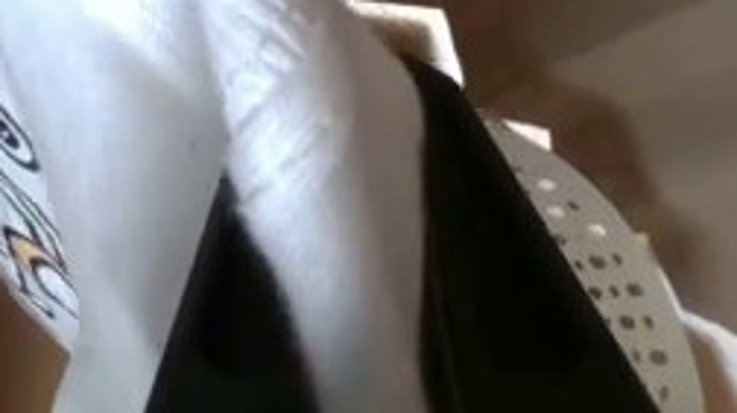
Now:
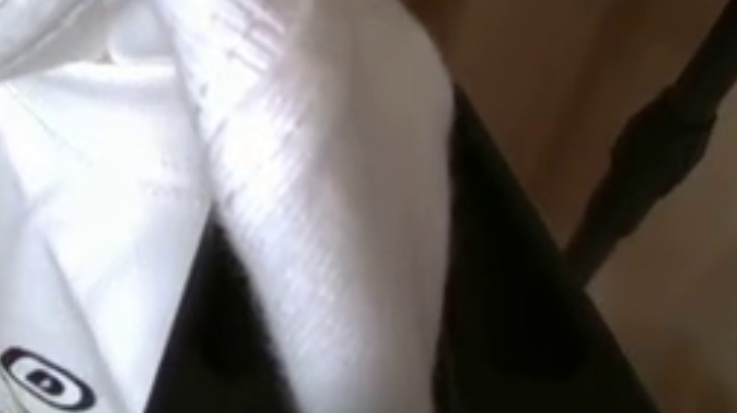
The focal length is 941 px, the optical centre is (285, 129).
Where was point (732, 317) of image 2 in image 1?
out of view
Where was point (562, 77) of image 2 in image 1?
out of view
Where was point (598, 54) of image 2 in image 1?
out of view
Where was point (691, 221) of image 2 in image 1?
out of view
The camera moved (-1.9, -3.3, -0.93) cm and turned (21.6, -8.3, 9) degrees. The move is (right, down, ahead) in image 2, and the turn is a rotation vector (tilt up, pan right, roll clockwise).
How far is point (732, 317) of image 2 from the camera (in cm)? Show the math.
In image 1: out of view, so can't triangulate
Depth by eye ≈ 94.8 cm
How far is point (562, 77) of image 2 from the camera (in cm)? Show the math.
In image 1: out of view, so can't triangulate
Depth by eye ≈ 84.5 cm
